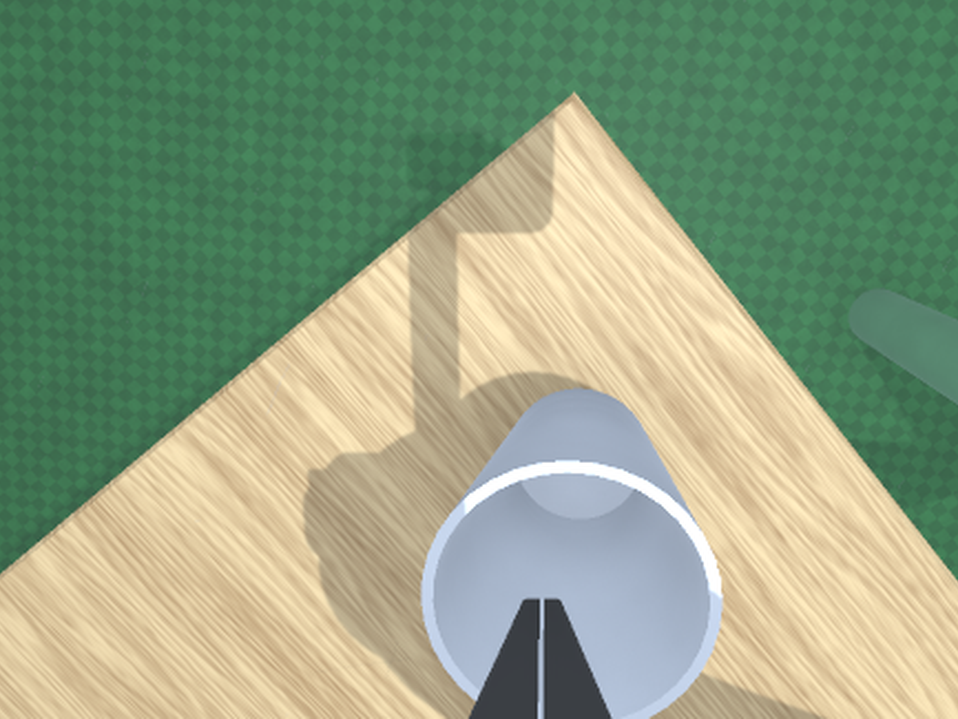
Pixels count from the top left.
* **three-part end effector move to the point at (x=616, y=711) (m; count right and down and forward as positive):** +0.019, +0.041, +0.009
* **the cup range from camera (m):** 0.255
* **the point at (x=29, y=647) gripper-relative location (m; count right and down and forward as positive):** -0.213, +0.109, +0.107
* **the point at (x=465, y=443) distance along gripper axis (m):** 0.107
